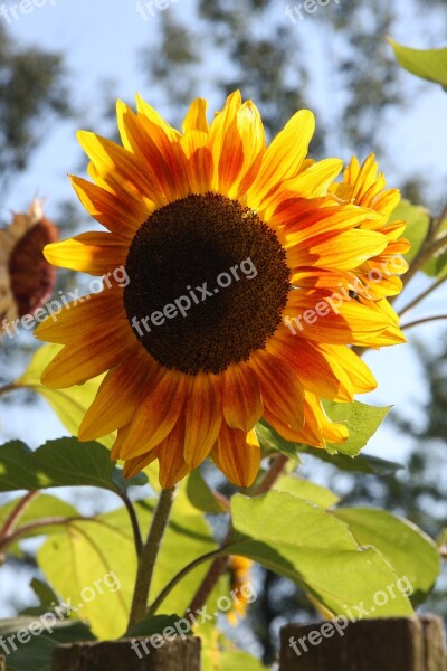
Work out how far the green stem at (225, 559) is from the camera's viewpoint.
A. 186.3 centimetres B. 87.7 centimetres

B

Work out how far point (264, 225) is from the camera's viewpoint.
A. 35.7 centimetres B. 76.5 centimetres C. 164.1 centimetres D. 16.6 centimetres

B

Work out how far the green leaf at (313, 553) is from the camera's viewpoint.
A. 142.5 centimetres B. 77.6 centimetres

B

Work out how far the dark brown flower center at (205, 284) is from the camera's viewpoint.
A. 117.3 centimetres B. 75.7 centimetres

B

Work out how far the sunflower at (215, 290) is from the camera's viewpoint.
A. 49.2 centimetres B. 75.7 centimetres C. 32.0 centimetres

B

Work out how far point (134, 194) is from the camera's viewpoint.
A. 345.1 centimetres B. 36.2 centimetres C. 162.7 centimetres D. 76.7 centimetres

D

